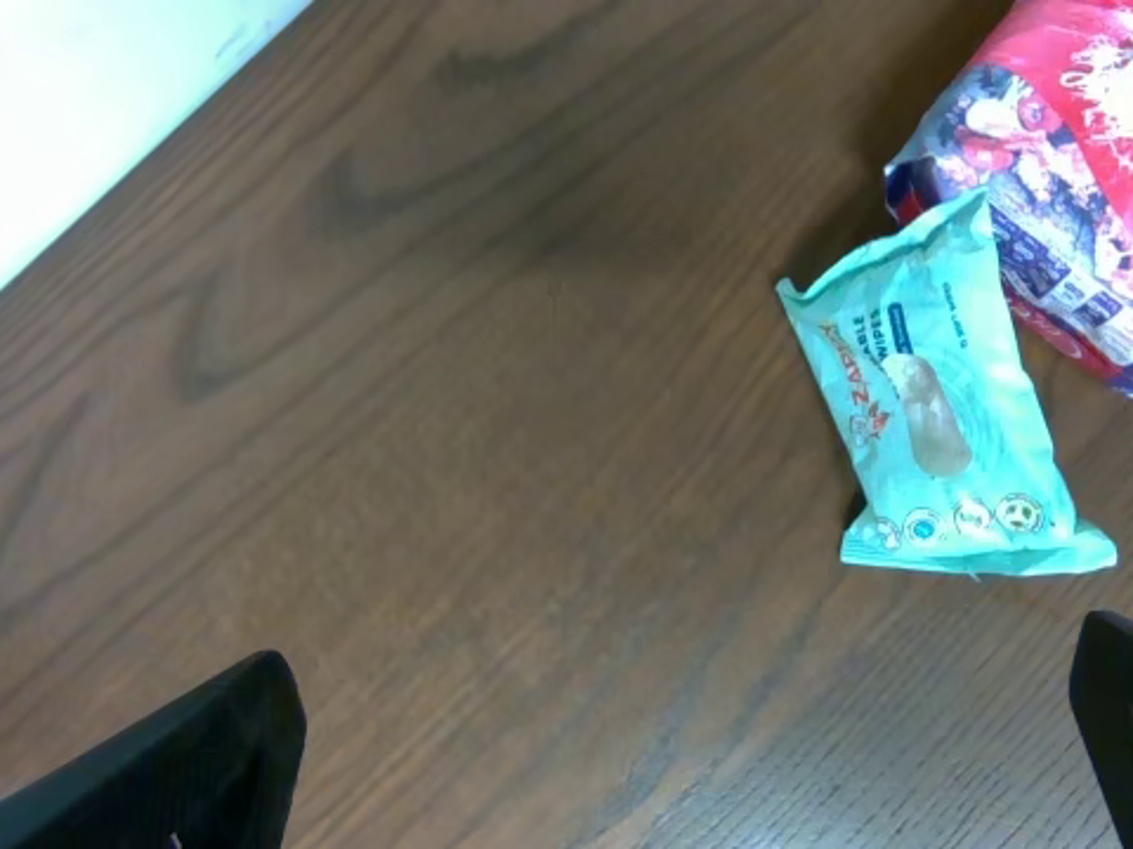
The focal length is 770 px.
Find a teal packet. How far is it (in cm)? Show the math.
Pixel: (902, 317)
Edges: (865, 246), (985, 571)
Size in pixels = √((985 - 865)² + (571 - 246)²) = 346 px
Physical size ≈ 11.6 cm
Distance from the camera = focal length × physical size / size in pixels = 770 × 11.6 / 346 = 25.8 cm
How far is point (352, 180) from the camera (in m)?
0.325
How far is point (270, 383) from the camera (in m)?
0.316
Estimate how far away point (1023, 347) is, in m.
0.281
